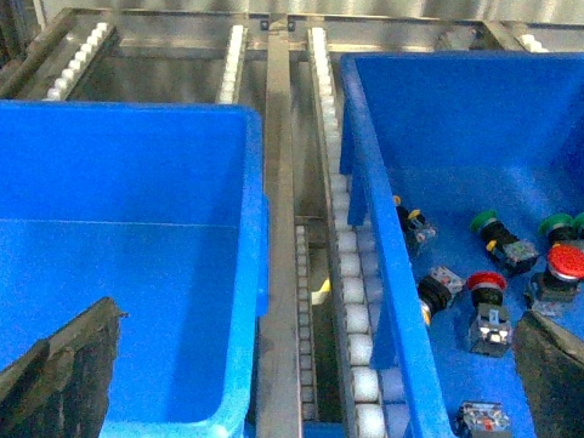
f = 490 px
Q1. Farther one, the surface at (477, 358) or the surface at (551, 351)? Tell me briefly.
A1. The surface at (477, 358) is deeper.

Q2. distance from camera to the surface at (18, 235), in cm? Tell me briefly.
A2. I'd say 56.0 cm.

Q3. Find the depth of the surface at (191, 51). [cm] Tell me briefly.
A3. Estimated at 97.5 cm.

Q4. What is the distance between the camera and the surface at (105, 341), in cm? Tell me briefly.
A4. It's roughly 8.5 cm from the lens.

Q5. What's the camera depth reading for the surface at (244, 295), in cm? Tell me briefly.
A5. Approximately 31.7 cm.

Q6. What's the distance to the surface at (465, 345) from the camera position, in cm? Tell me briefly.
A6. I'd say 50.2 cm.

